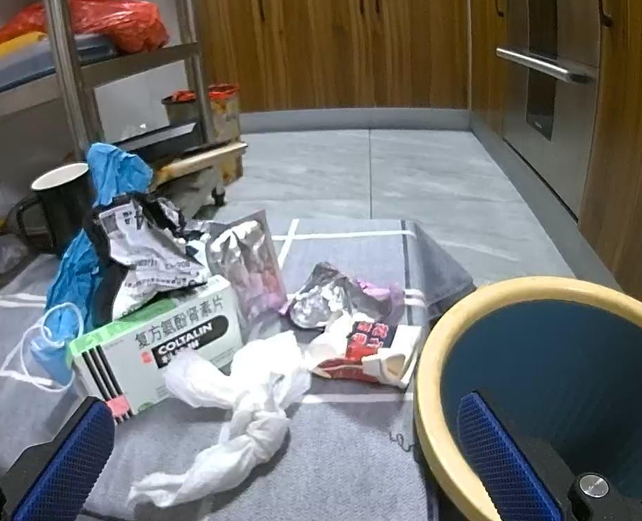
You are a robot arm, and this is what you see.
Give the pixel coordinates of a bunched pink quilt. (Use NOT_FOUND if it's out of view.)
NOT_FOUND
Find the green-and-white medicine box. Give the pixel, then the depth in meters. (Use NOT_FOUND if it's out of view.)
(x=166, y=354), 0.29 m
